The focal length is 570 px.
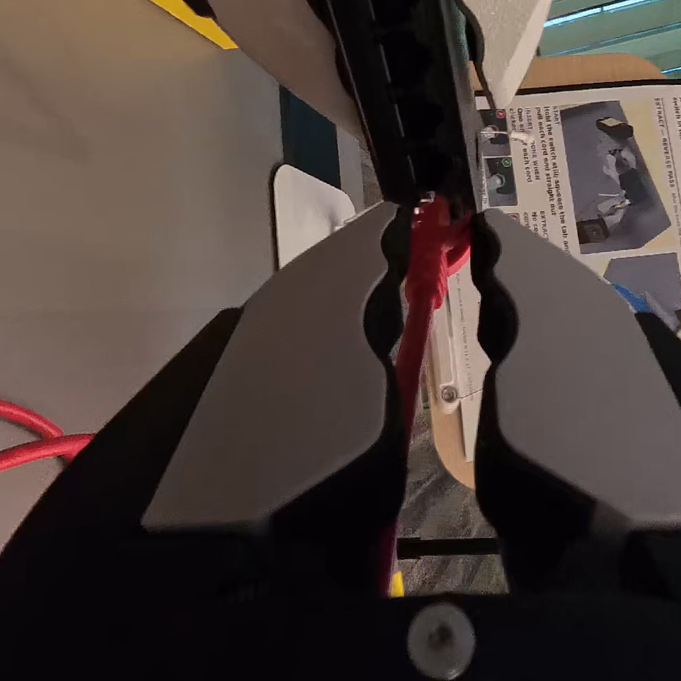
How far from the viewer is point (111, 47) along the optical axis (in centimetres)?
34.7

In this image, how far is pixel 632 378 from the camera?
7.7cm

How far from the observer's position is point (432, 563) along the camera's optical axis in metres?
2.946

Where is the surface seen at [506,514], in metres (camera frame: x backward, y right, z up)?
(-0.076, 0.022, -0.022)

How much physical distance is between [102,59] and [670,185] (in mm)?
415

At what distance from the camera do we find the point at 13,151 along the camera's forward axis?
0.964 feet

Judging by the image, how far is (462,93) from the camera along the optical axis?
122mm

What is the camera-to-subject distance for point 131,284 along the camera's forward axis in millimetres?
355

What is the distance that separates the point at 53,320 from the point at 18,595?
0.874 ft

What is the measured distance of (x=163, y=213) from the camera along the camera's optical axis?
1.243 feet

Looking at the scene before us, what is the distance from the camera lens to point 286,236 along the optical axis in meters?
0.501

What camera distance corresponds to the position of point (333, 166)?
0.603 meters

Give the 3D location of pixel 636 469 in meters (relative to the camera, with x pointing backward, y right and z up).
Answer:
(-0.067, 0.036, -0.015)

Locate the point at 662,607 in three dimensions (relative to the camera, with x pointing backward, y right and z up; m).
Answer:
(-0.053, 0.030, -0.024)
